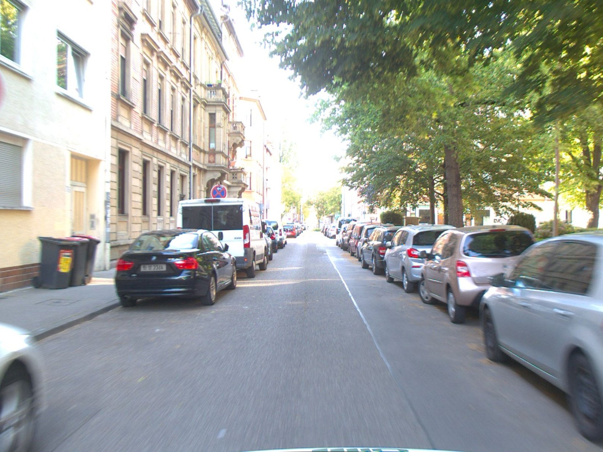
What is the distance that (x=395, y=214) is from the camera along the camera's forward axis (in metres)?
48.2

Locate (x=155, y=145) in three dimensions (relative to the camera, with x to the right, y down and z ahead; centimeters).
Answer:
(-560, -293, 2368)

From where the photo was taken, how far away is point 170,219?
26.8m

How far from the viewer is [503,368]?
6524mm

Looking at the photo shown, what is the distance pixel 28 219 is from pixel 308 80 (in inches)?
269

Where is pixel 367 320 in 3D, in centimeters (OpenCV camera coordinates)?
(104, 144, 963)

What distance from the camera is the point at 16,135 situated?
13.0m

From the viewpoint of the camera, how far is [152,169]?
23.8m

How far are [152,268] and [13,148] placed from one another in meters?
4.47

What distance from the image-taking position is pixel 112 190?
727 inches

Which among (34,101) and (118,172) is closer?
(34,101)

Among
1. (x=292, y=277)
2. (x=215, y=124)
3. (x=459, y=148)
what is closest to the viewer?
(x=292, y=277)

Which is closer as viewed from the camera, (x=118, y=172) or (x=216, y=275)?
(x=216, y=275)

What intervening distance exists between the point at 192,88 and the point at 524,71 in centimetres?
2210

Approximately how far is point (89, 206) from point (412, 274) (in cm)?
971

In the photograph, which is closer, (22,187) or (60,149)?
(22,187)

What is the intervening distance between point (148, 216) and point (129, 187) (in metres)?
3.00

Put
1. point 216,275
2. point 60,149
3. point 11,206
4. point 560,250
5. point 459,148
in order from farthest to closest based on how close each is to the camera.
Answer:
point 459,148
point 60,149
point 11,206
point 216,275
point 560,250

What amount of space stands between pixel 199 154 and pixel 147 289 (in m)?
23.7

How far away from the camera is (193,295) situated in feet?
37.1

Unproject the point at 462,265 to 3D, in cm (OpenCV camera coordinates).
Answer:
(255, 59, 955)

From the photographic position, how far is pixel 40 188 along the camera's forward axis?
45.3ft

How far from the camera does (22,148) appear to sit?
42.9 feet
